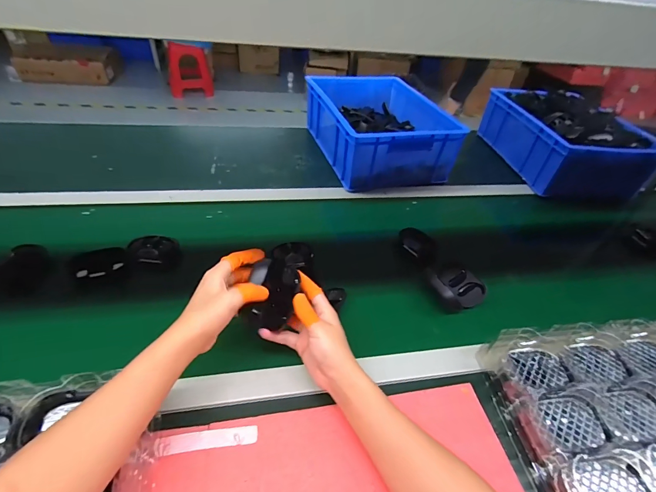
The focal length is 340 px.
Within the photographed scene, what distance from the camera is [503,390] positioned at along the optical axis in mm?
470

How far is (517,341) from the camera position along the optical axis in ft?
1.65

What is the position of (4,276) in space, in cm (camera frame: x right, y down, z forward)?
(-51.1, 4.8, 54.3)

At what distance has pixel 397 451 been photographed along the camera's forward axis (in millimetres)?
362

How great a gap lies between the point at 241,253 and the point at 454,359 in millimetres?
370

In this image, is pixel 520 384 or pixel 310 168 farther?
pixel 310 168

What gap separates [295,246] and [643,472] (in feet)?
1.83

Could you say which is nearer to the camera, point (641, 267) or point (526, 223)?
point (641, 267)

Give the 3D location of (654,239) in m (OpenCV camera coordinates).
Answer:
(0.740, -0.015, 0.781)

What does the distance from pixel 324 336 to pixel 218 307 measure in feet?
0.42

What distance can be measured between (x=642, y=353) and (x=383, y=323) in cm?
39.3

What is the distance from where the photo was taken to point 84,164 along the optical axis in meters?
1.09

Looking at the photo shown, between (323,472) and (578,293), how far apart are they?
3.095 feet

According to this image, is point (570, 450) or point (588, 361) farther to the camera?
point (588, 361)

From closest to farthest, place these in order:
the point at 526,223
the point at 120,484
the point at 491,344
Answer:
the point at 120,484, the point at 491,344, the point at 526,223

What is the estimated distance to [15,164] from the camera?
3.034 ft

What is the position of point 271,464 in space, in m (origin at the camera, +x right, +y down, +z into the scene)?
(-0.064, 0.248, 0.391)

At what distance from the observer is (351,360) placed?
41.8cm

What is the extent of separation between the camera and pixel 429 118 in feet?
3.10

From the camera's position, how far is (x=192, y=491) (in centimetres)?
36.1

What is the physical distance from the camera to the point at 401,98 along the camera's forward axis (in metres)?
1.04

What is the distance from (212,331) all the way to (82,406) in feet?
0.41

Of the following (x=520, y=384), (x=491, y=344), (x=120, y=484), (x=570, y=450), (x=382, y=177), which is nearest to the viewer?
(x=120, y=484)
